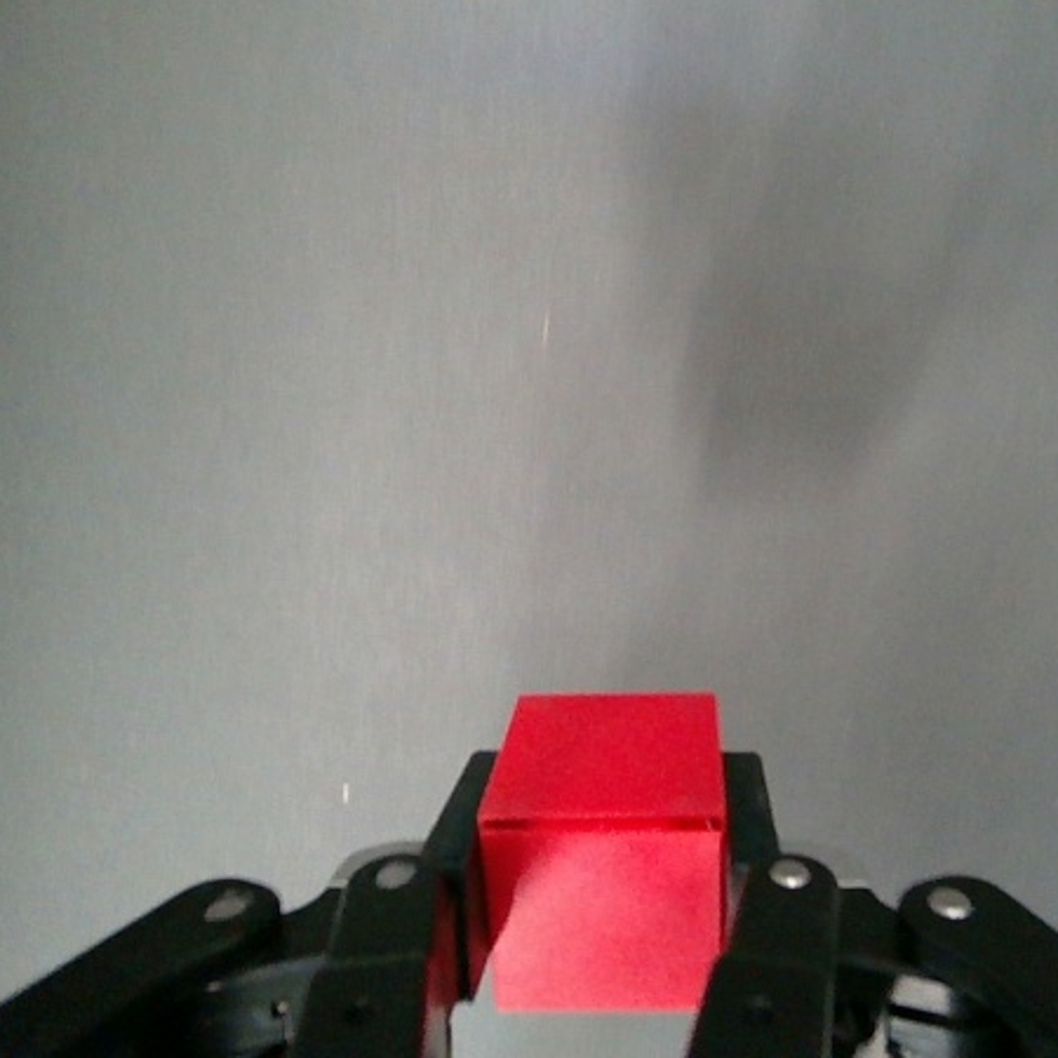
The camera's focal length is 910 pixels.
Could you tell me the width of the red cube? Measure in inches. Answer: 1.4
Camera distance of the red cube? Measure in inches. Answer: 5.1
